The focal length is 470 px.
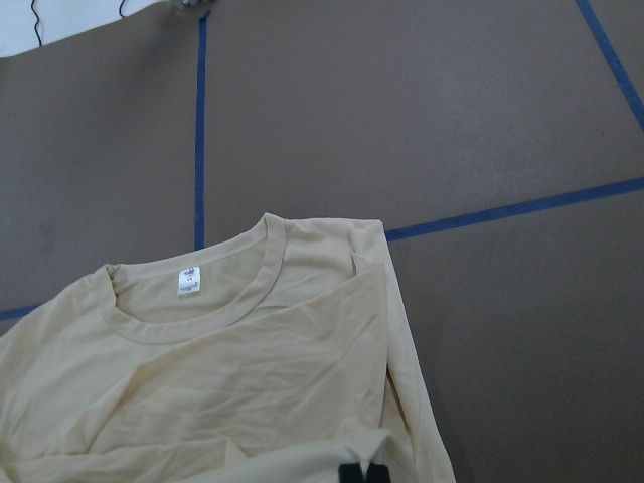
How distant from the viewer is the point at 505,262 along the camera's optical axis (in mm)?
356

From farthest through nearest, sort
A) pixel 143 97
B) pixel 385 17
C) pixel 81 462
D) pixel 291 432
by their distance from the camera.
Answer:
pixel 143 97
pixel 385 17
pixel 81 462
pixel 291 432

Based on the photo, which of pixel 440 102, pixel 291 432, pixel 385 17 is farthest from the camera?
pixel 385 17

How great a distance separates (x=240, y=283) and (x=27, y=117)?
1.329ft

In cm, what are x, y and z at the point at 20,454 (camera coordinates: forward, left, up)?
(39.0, 25.5, -18.1)

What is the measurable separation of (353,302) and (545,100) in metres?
0.246

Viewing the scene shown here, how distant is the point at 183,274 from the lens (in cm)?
42.4

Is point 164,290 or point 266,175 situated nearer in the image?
point 164,290

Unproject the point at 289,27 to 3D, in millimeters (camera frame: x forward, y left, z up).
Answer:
(535, 39, 245)

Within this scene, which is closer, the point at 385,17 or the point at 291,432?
the point at 291,432

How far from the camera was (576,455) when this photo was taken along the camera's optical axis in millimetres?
293

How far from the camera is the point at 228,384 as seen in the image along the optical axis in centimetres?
36.6

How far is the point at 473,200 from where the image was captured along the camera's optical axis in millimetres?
385

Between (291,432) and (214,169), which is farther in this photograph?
(214,169)

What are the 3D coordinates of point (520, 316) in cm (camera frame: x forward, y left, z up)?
(33.7, -14.3, -5.5)

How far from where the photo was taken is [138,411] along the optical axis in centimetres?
37.4

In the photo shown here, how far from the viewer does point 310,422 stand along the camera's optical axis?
0.340 meters

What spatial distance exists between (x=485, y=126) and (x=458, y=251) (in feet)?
0.404

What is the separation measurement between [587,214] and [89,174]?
0.491m

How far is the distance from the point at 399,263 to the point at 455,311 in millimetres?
58

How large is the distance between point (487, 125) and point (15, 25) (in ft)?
3.117

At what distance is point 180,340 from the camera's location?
0.397 meters

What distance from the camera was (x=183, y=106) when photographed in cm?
52.4
